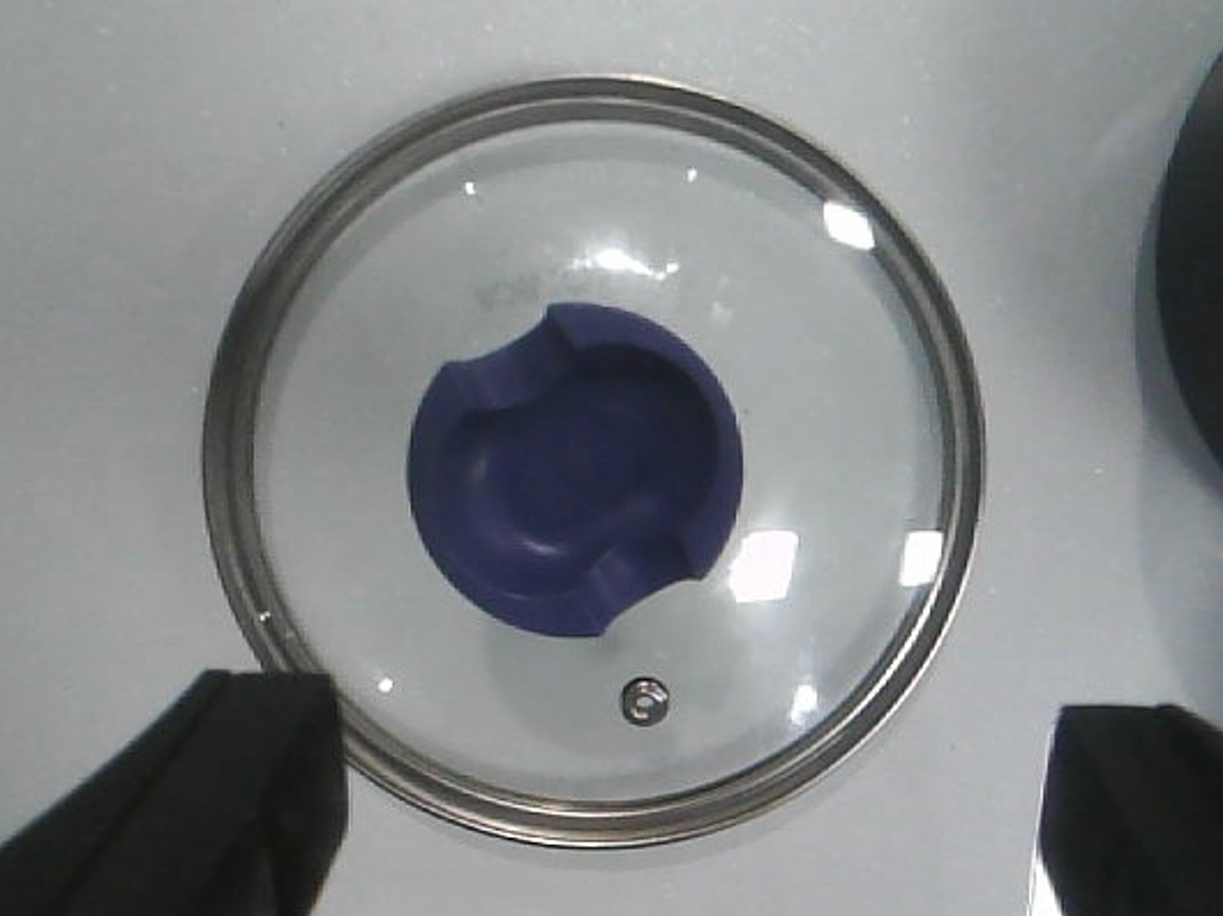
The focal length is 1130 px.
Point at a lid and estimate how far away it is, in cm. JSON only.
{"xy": [594, 451], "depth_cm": 21.1}
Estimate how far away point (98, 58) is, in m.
0.263
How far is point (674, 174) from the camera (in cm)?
26.1
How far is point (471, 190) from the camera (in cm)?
26.1
